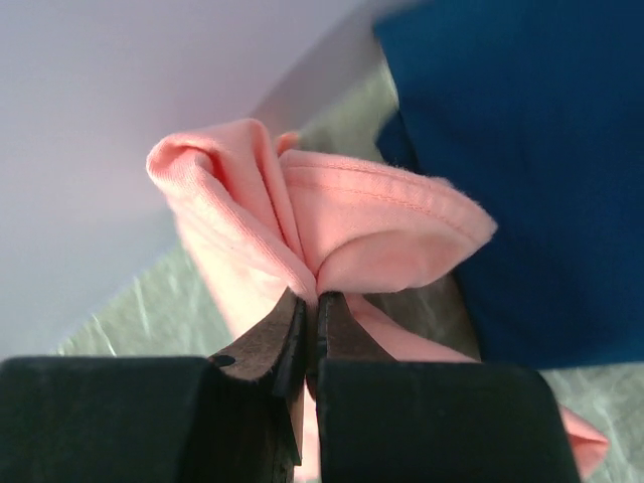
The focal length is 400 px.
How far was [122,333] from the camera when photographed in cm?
42.0

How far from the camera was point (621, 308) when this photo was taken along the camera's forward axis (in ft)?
0.64

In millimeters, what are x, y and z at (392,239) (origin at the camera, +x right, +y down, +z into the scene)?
(22, 0, 141)

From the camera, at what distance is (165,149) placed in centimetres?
13.0

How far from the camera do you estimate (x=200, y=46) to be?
18.3 cm

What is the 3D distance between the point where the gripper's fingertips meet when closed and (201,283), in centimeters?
23.6

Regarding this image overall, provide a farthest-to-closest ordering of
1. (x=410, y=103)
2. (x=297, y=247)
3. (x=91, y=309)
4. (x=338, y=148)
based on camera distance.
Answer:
(x=91, y=309) > (x=338, y=148) > (x=410, y=103) > (x=297, y=247)

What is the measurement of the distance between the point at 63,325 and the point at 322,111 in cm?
38.1

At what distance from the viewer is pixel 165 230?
1.129ft

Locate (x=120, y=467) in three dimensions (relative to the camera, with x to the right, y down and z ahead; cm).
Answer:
(-1.5, 1.6, 2.8)

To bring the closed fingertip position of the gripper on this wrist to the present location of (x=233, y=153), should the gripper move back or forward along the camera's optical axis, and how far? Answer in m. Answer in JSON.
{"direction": "back", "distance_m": 0.019}

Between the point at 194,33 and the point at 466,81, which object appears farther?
the point at 466,81

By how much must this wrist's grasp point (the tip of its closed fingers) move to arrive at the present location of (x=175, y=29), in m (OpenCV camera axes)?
(-0.061, -0.109, 0.019)

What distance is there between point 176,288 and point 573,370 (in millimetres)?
323

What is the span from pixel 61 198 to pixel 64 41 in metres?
0.12

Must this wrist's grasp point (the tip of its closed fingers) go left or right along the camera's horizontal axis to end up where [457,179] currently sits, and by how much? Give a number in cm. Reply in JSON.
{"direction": "right", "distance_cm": 7.7}

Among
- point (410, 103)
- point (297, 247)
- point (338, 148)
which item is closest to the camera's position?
point (297, 247)

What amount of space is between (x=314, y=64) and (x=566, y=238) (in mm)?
171

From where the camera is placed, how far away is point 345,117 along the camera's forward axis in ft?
0.91

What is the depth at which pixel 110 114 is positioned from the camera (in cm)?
19.4

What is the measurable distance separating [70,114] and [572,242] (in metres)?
0.25

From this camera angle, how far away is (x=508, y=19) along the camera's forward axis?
8.02 inches

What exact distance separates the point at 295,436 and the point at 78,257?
312 mm

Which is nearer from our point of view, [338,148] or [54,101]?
[54,101]

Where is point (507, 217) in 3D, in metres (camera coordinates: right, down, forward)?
(0.097, -0.012, 0.215)

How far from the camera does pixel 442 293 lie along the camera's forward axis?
257 millimetres
